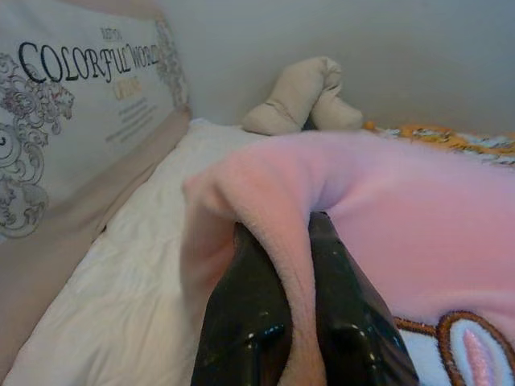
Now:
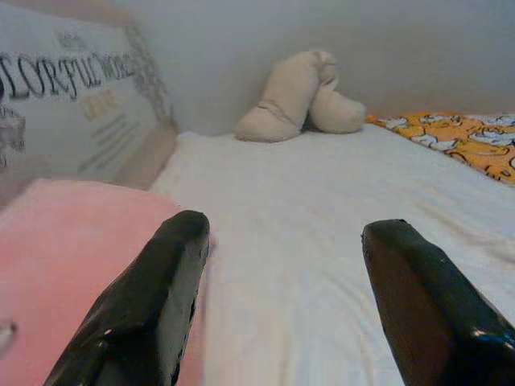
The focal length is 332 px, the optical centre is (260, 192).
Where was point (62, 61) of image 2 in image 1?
[103, 50]
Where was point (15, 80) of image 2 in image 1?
[70, 65]
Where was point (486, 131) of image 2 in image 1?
[466, 149]
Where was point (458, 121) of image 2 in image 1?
[446, 137]
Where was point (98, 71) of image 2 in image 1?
[129, 59]
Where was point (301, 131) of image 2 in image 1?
[302, 129]
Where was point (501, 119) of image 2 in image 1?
[487, 140]
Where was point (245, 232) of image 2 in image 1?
hidden
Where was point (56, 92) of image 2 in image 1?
[96, 76]
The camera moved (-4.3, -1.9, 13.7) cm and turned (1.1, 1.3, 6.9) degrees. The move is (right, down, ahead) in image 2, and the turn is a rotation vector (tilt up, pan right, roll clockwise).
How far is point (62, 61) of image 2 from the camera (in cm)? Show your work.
Same point in image 1: (103, 50)
Lens distortion: small
Without the rotation = (103, 50) rotated by (-1.1, -1.3, -6.9) degrees = (79, 76)
Parallax in x = 79 - 62 = 17 px
Pixels from centre = 79 - 260 = -181 px
Depth = (focal length × move right - pixels from centre × move ahead) / parallax = (332 × (-4.3) - (-181) × 13.7) / 17 = (-1427.6 - (-2479.7)) / 17 = 1052.1 / 17 = 61.9 cm
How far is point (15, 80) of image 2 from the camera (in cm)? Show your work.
Same point in image 1: (70, 65)
Lens distortion: small
Without the rotation = (70, 65) rotated by (-1.1, -1.3, -6.9) degrees = (47, 95)
Parallax in x = 47 - 15 = 32 px
Pixels from centre = 47 - 260 = -213 px
Depth = (focal length × move right - pixels from centre × move ahead) / parallax = (332 × (-4.3) - (-213) × 13.7) / 32 = (-1427.6 - (-2918.1)) / 32 = 1490.5 / 32 = 46.6 cm
